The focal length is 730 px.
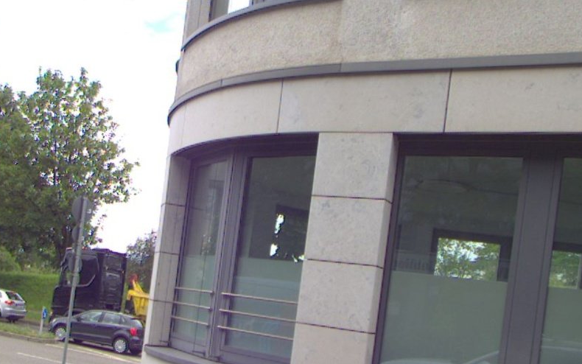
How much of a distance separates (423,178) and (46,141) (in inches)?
1042

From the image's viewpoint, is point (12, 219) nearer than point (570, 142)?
No

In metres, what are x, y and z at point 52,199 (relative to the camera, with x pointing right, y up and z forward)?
(-10.56, -0.67, 31.48)

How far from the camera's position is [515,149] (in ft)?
18.7

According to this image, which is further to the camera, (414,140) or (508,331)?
(414,140)

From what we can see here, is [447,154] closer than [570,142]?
No

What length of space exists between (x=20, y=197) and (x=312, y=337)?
31306mm

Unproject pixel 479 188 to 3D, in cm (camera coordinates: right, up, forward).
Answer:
(208, -9, 859)

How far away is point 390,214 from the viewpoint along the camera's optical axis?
19.2 ft

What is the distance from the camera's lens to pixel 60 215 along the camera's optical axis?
32699 mm

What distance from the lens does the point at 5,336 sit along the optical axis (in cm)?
2392

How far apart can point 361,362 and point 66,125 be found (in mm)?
30388

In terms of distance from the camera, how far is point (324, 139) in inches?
239

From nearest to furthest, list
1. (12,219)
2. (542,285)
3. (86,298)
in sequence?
(542,285)
(86,298)
(12,219)

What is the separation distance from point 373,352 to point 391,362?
0.51ft

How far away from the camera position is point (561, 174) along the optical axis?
5525mm

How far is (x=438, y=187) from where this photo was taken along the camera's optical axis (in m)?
8.66

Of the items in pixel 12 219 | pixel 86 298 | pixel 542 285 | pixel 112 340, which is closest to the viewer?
pixel 542 285

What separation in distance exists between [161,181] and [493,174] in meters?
3.42

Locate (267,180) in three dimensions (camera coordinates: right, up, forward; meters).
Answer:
(-0.33, 0.01, 9.70)

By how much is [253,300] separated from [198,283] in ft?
4.85

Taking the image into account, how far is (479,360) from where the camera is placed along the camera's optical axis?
5.52m

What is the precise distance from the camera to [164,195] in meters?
7.85
